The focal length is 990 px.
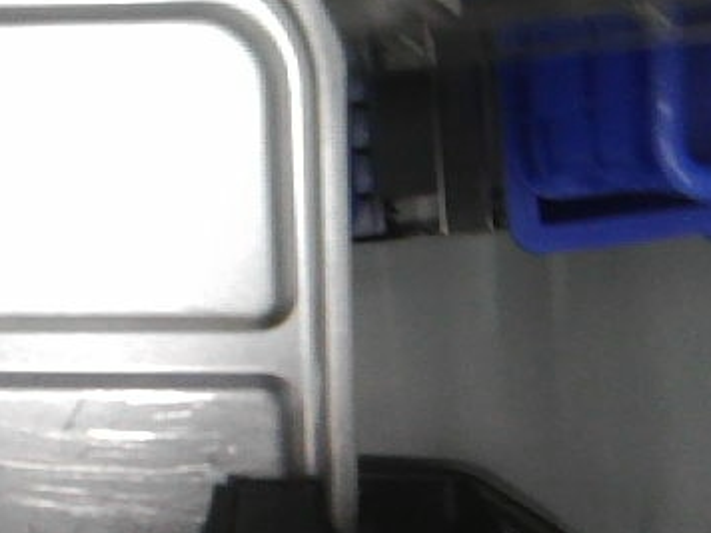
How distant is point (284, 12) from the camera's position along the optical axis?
0.409 feet

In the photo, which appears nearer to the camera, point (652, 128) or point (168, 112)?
point (168, 112)

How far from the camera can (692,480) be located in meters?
0.921

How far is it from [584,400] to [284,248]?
887 millimetres

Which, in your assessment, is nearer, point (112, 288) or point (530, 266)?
point (112, 288)

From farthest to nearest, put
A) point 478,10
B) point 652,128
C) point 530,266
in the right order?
point 530,266 > point 652,128 > point 478,10

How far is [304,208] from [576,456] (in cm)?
92.6

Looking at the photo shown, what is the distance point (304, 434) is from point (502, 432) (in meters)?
0.914

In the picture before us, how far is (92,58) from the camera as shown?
129 mm

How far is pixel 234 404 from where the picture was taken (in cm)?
13.2

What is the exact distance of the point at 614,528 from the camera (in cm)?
102.1

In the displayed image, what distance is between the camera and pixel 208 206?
0.131 meters

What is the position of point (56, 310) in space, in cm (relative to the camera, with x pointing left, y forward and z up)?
(4.1, 13.4, -0.6)

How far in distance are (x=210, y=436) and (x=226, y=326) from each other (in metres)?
0.015

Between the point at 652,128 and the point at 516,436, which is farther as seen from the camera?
the point at 516,436

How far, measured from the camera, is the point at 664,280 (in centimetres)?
96.6

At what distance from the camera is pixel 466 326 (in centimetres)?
98.1

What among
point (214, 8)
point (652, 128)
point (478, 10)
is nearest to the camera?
point (214, 8)

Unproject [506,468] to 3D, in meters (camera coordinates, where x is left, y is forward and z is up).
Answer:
(-0.154, 1.011, -0.206)

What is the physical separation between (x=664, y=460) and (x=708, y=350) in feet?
0.374

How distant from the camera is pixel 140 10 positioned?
12.7 centimetres

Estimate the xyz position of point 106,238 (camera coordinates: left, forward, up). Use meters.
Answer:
(0.033, 0.132, 0.004)
